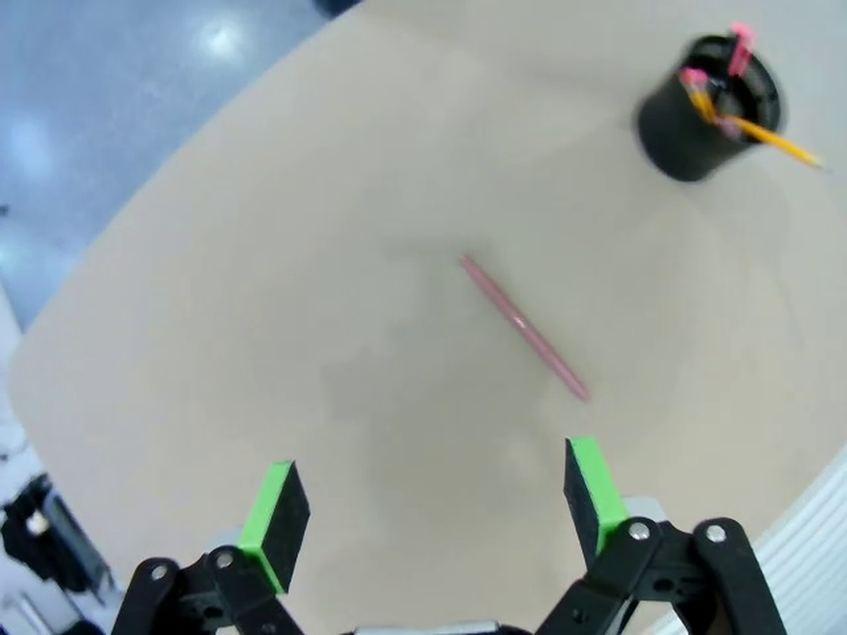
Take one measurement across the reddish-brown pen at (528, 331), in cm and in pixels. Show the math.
True size: about 14.4 cm
Endpoints: (462, 256), (588, 400)
Size in the image = sqrt((588 - 462)^2 + (400 - 256)^2) = 191 px
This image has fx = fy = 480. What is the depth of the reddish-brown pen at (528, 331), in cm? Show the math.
Depth = focal length * true size / size in the image = 480 * 14.4 / 191 = 36.2 cm
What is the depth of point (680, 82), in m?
0.252
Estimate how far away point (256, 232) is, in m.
0.362
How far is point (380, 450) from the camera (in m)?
0.362
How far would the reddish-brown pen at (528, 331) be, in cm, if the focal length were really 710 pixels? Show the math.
Depth = focal length * true size / size in the image = 710 * 14.4 / 191 = 53.5 cm
